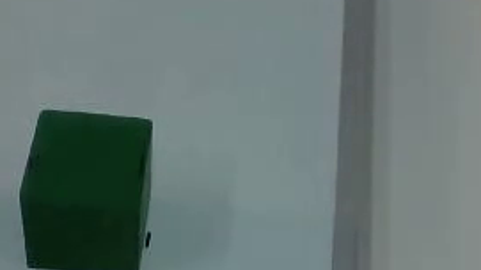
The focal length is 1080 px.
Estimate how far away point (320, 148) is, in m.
0.518
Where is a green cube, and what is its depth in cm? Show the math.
Location: (84, 196)
Edge pixels: (22, 187), (147, 199)
Span in the image = √((147 − 22)² + (199 − 187)²) = 126 px
Real span ≈ 5.1 cm
Depth = focal length × real span ÷ span in the image = 1080 × 5.1 ÷ 126 = 43.7 cm
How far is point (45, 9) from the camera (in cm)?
58.4
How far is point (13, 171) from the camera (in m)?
0.506
